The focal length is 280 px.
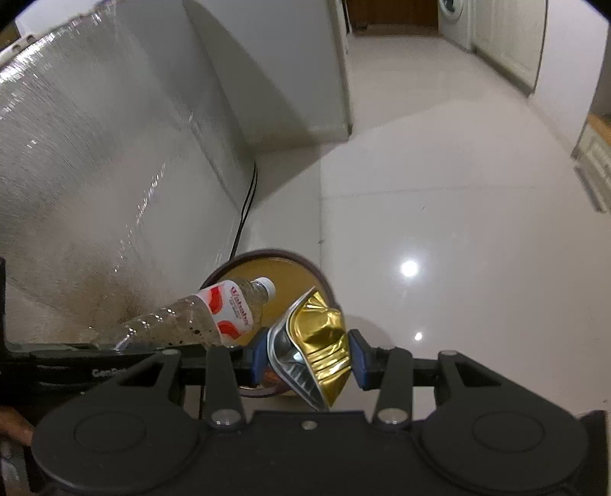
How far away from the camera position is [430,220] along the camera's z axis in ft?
2.560

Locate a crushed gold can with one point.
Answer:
(314,343)

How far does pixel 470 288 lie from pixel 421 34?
2.518 meters

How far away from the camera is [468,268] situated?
68.2cm

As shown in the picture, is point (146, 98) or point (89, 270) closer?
point (89, 270)

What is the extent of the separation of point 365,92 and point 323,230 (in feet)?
2.980

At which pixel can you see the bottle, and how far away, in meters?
(206, 320), 0.253 meters

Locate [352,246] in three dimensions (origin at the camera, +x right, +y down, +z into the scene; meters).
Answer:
(0.113, -0.054, 0.785)

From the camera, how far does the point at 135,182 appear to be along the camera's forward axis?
42.3 cm

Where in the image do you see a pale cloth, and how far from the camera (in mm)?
(95,171), 327 mm

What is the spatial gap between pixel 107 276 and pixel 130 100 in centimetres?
32.3

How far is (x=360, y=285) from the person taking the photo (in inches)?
28.37

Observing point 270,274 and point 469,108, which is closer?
point 270,274

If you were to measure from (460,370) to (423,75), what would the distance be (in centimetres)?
176.0

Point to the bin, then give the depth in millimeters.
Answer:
(290,263), 491 millimeters

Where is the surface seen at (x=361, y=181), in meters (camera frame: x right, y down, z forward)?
(0.163, -0.280, 0.905)

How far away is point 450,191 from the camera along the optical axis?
0.820 metres

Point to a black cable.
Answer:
(246, 206)

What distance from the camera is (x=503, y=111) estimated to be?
1021mm

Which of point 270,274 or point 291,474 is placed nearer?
point 291,474

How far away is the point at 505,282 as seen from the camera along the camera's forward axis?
638 mm

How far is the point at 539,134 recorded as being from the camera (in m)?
0.907
